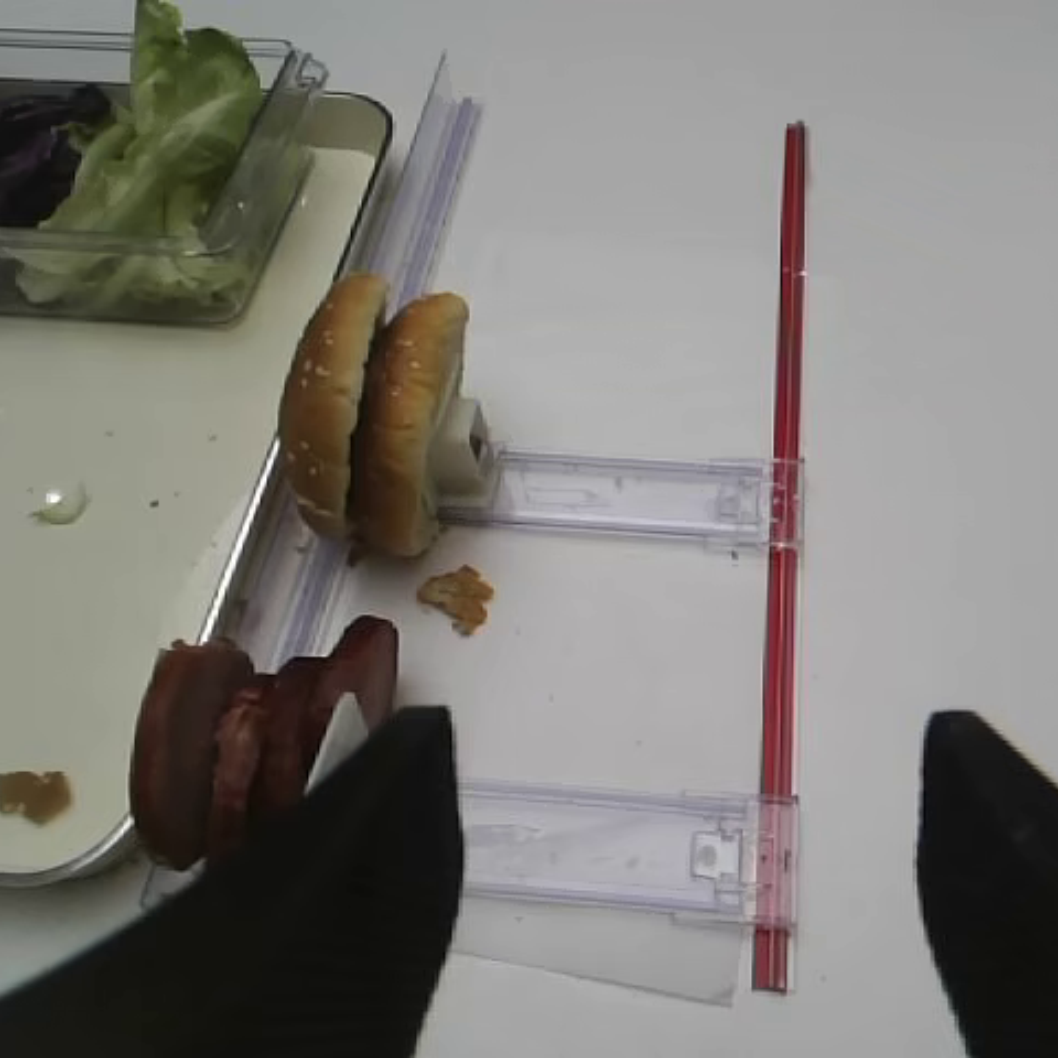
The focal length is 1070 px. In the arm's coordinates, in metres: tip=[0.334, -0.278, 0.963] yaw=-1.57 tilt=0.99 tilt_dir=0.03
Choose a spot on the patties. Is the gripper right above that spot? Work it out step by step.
Patties: at (225, 739)
Where the gripper would land: (706, 1043)
Offset right in the image ≈ -0.108 m
Offset up in the image ≈ 0.054 m
Image right, in the arm's axes = (cos(yaw), sin(yaw)) = (cos(-1.57), sin(-1.57)) = (0.001, -1.000)
Image up, in the arm's axes = (-sin(yaw), cos(yaw)) = (1.000, 0.001)
Move = offset right * image right + offset up * image up = -0.108 * (0.001, -1.000) + 0.054 * (1.000, 0.001) = (0.054, 0.108) m
Target = tip + move = (0.334, -0.278) + (0.054, 0.108) = (0.388, -0.170) m
Length of the move = sqrt(0.054^2 + 0.108^2) = 0.121 m
Lined up (within 0.02 m)? 0.121 >= 0.02, so no
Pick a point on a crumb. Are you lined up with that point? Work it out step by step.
Crumb: at (455, 596)
Where the gripper would land: (706, 1043)
Offset right in the image ≈ -0.075 m
Offset up in the image ≈ 0.120 m
Image right, in the arm's axes = (cos(yaw), sin(yaw)) = (cos(-1.57), sin(-1.57)) = (0.001, -1.000)
Image up, in the arm's axes = (-sin(yaw), cos(yaw)) = (1.000, 0.001)
Move = offset right * image right + offset up * image up = -0.075 * (0.001, -1.000) + 0.120 * (1.000, 0.001) = (0.120, 0.075) m
Target = tip + move = (0.334, -0.278) + (0.120, 0.075) = (0.454, -0.203) m
Length of the move = sqrt(0.120^2 + 0.075^2) = 0.142 m
Lined up (within 0.02 m)? 0.142 >= 0.02, so no
